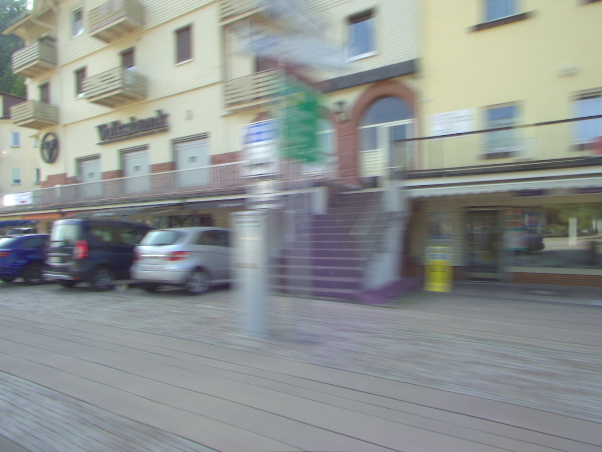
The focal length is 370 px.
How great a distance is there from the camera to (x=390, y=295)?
314 inches

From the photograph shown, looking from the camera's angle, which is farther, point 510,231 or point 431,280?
point 431,280

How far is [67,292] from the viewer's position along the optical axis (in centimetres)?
906

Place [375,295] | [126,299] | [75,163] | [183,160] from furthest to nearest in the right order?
1. [75,163]
2. [183,160]
3. [126,299]
4. [375,295]

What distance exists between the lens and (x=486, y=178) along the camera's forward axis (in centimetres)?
865

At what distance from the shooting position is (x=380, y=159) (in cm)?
1278

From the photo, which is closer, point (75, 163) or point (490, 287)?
point (490, 287)

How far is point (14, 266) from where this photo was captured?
1017cm

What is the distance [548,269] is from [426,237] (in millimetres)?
3360

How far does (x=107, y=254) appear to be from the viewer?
947 centimetres

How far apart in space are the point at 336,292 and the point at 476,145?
6.85 m

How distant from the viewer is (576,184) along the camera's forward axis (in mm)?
7845

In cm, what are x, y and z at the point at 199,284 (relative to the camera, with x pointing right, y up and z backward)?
(-234, -132, -859)

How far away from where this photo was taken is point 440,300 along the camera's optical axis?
806 cm

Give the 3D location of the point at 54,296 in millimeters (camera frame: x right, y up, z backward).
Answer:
(-5684, -1563, -8574)

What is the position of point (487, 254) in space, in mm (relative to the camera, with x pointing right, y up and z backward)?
(5882, -852, -11549)

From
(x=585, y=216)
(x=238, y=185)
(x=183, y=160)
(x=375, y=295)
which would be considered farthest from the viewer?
(x=183, y=160)

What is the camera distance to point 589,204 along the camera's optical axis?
10.2 metres

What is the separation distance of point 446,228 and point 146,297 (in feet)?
28.6

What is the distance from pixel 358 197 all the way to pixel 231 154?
7.12 metres

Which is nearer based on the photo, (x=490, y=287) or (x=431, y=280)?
(x=490, y=287)

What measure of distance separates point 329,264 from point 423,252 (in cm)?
478

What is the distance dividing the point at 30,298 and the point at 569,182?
12.1 m
